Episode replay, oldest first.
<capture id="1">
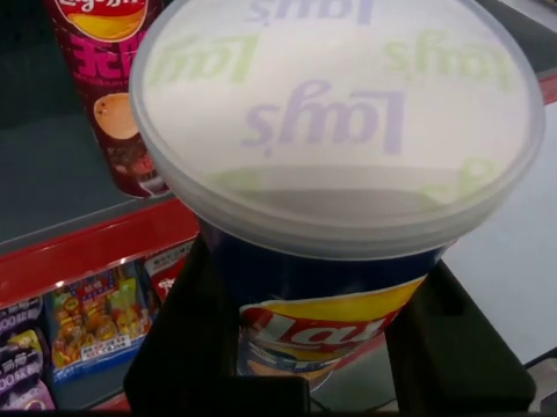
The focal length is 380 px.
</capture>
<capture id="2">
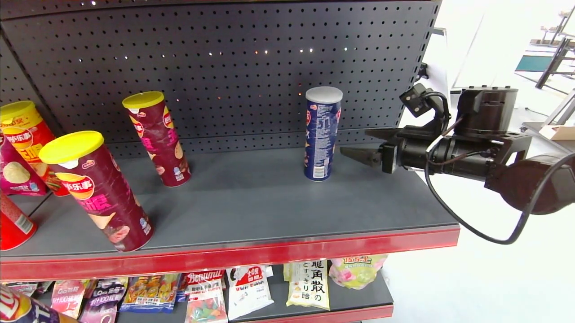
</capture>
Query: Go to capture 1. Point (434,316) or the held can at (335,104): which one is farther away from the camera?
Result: point (434,316)
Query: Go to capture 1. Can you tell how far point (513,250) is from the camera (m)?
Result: 1.433
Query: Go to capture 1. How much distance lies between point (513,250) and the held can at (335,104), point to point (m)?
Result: 1.645
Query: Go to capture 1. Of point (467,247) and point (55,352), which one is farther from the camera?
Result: point (467,247)
